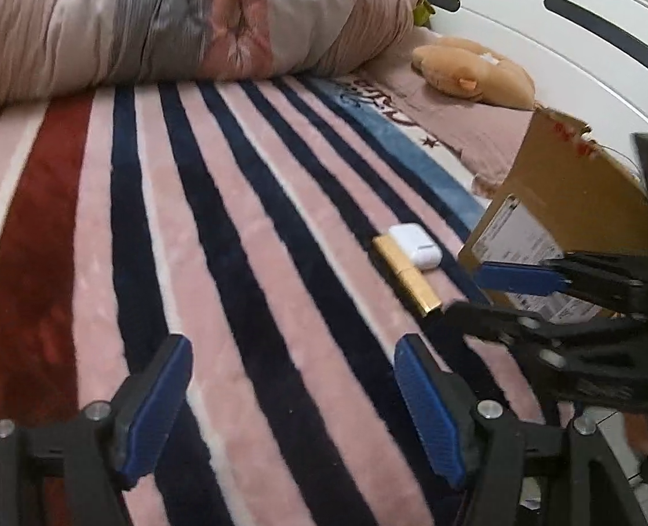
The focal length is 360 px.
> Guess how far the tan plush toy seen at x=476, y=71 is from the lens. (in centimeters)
approximately 52.1 cm
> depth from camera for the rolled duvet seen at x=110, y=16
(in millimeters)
approximately 326 mm
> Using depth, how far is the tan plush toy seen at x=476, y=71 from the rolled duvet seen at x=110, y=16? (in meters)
approximately 0.590 m
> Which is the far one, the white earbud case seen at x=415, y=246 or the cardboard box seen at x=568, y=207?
the white earbud case
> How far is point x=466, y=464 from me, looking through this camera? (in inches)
approximately 2.6 in
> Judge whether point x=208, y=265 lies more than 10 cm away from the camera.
yes
